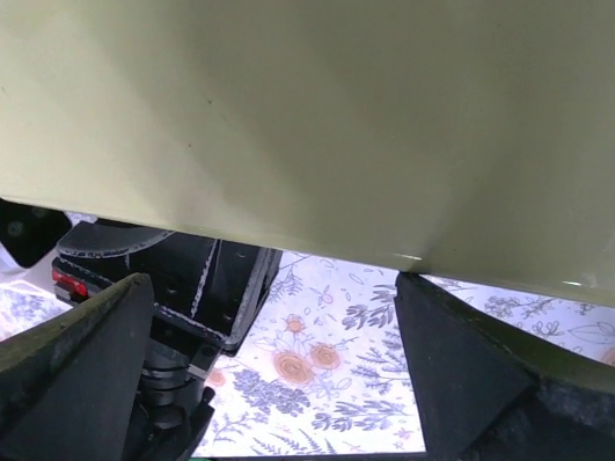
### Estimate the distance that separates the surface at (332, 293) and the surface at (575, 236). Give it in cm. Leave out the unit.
29.2

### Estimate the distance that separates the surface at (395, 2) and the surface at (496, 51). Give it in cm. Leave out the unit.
2.1

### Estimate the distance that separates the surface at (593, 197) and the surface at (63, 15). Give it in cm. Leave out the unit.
13.8

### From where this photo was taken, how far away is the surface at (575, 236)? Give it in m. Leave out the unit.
0.112

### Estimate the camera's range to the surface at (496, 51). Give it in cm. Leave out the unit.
9.5

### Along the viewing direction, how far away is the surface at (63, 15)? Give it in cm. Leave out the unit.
13.1

